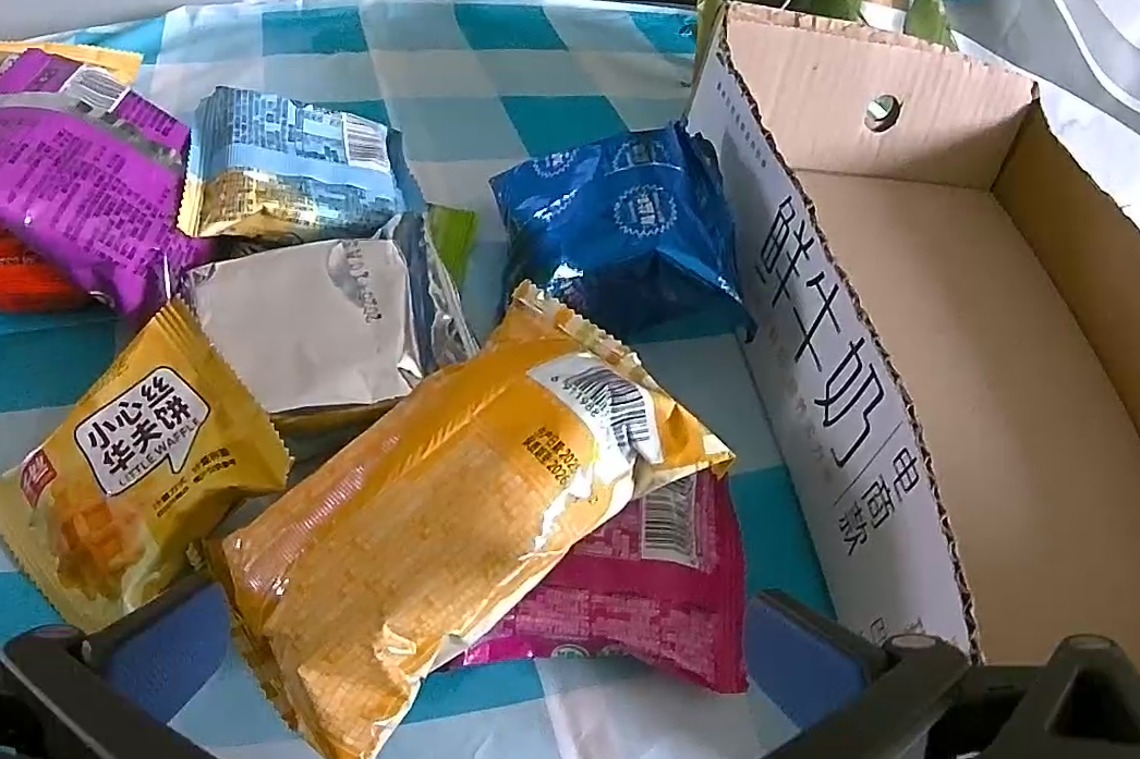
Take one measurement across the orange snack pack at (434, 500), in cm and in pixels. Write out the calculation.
True size ≈ 5.3 cm
Edge pixels: (370, 426), (520, 599)
Size in pixels = sqrt((520 - 370)^2 + (599 - 426)^2) = 229 px
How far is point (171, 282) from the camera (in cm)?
22.0
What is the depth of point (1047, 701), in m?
0.06
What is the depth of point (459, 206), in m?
0.31
